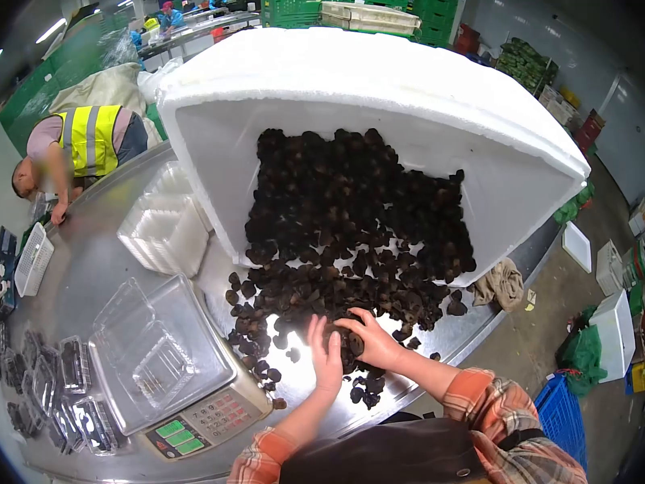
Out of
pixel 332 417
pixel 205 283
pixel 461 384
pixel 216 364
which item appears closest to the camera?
pixel 461 384

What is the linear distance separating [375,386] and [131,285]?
56.9 centimetres

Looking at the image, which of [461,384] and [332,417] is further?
[332,417]

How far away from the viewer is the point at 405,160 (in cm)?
59.0

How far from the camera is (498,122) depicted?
188 mm

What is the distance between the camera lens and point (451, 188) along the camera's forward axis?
0.58m

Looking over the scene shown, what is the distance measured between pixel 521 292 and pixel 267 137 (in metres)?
0.78

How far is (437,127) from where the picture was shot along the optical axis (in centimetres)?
48.4

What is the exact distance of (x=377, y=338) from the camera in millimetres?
410

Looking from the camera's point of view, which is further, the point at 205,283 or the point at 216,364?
the point at 205,283

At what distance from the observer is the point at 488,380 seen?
269 millimetres

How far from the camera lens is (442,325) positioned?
0.53 metres

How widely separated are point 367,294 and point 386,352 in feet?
0.50

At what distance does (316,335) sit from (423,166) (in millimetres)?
493

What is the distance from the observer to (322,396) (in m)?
0.37

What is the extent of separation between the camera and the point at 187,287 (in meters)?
0.43

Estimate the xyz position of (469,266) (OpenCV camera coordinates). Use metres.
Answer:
(0.340, 0.054, 0.498)

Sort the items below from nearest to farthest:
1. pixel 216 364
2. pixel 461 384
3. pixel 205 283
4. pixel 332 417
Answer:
pixel 461 384
pixel 216 364
pixel 332 417
pixel 205 283

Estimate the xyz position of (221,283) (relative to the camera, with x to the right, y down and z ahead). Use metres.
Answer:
(-0.250, 0.102, 0.572)

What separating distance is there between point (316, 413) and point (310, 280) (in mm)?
270

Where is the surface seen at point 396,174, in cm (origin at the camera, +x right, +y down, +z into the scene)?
(19.3, -17.7, 61.1)

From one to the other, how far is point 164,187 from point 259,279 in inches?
14.24
